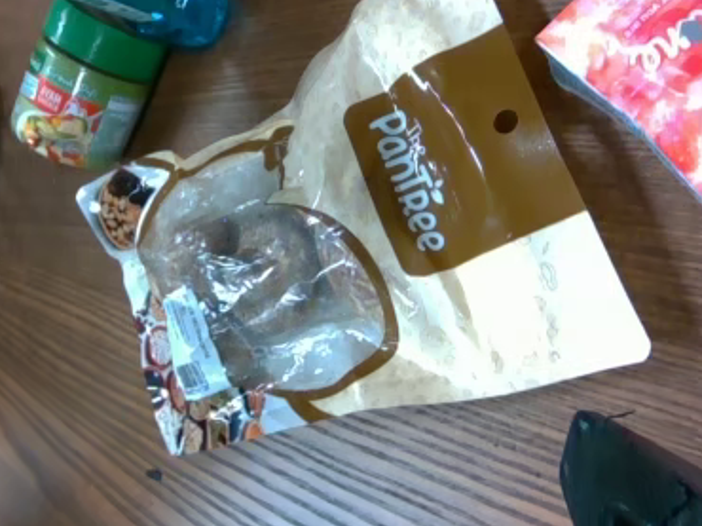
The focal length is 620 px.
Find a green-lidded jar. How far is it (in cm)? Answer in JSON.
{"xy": [93, 65], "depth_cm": 32.0}
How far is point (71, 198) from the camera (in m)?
0.430
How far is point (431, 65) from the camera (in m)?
0.212
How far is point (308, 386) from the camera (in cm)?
24.8
